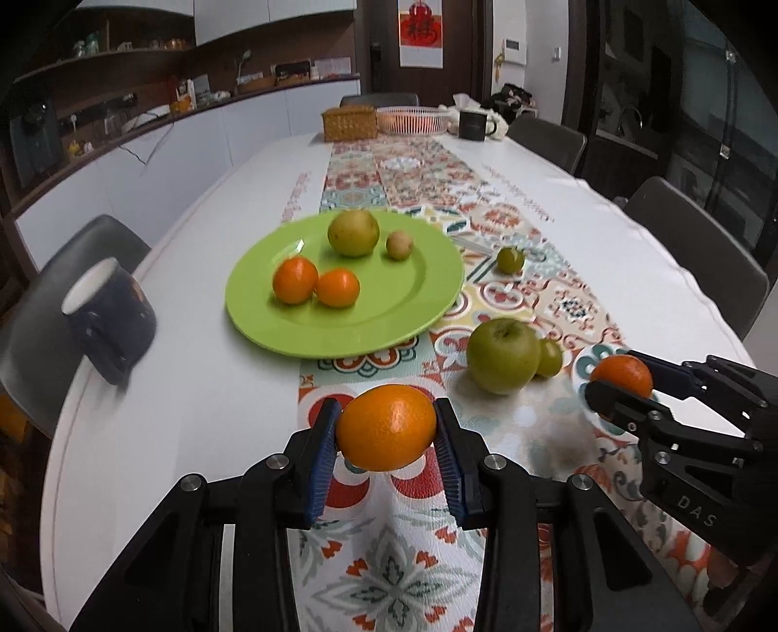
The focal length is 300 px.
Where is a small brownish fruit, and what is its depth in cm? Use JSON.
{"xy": [400, 244], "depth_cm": 27.6}
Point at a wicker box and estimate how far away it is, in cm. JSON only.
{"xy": [349, 123], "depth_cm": 70.8}
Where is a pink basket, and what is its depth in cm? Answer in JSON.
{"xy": [412, 119], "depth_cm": 74.2}
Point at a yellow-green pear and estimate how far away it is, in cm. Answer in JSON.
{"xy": [354, 234], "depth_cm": 26.6}
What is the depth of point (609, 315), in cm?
23.9
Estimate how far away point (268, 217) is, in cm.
39.6
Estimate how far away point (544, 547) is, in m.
0.116
